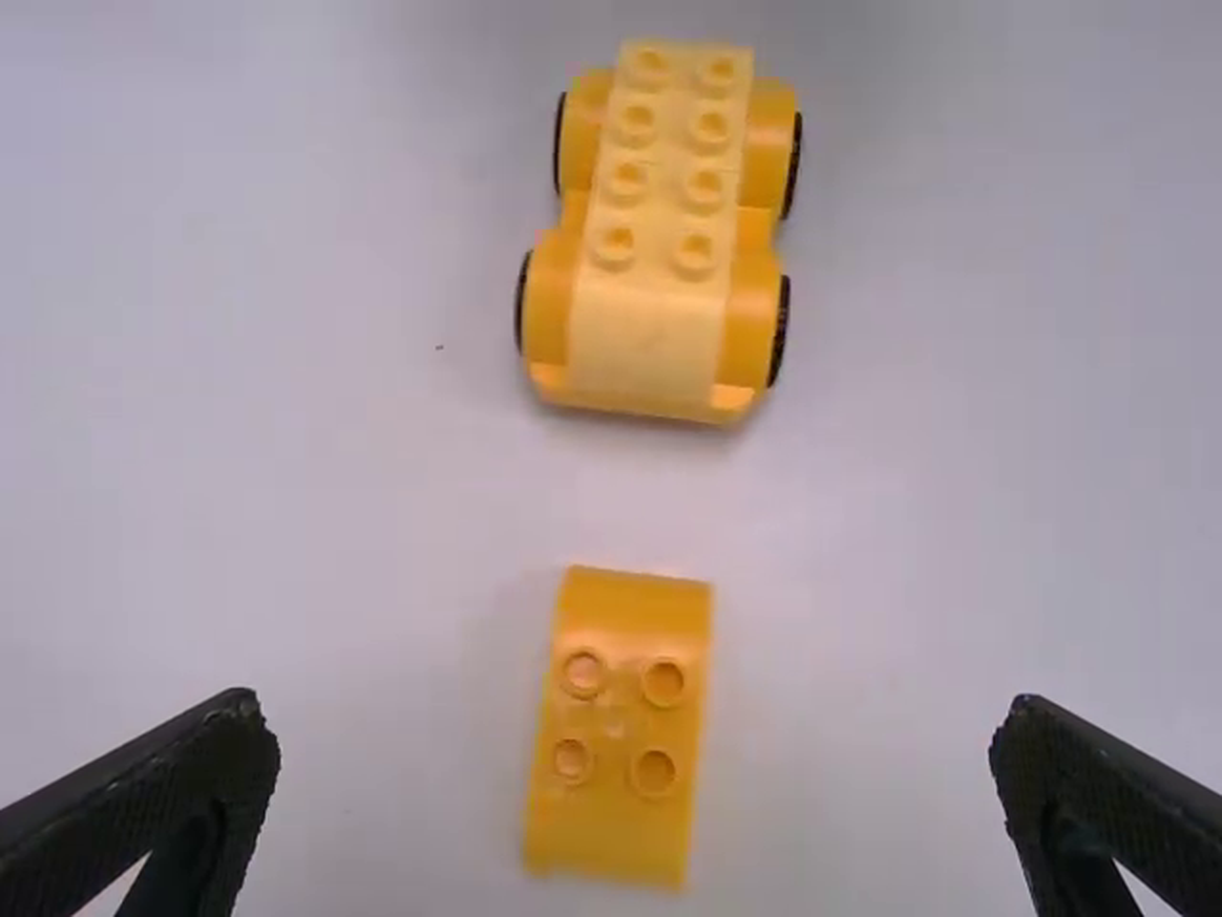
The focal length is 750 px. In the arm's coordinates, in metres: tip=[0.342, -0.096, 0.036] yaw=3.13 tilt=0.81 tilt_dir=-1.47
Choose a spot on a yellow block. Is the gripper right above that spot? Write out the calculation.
Yellow block: pixel (617, 749)
Spot straight below the gripper: (659, 736)
Gap right in the image ~ -0.008 m
Gap up in the image ~ -0.003 m
Image right, in the arm's axes = (cos(yaw), sin(yaw)) = (cos(3.13), sin(3.13)) = (-1.000, 0.012)
Image up, in the arm's axes = (-sin(yaw), cos(yaw)) = (-0.012, -1.000)
Move = gap right * image right + gap up * image up = -0.008 * (-1.000, 0.012) + (-0.003) * (-0.012, -1.000) = (0.008, 0.003) m
Target = tip + move = (0.342, -0.096) + (0.008, 0.003) = (0.350, -0.093) m
Length of the move = sqrt(0.008**2 + 0.003**2) = 0.009 m
Lined up (within 0.02 m)? 0.009 < 0.02, so yes
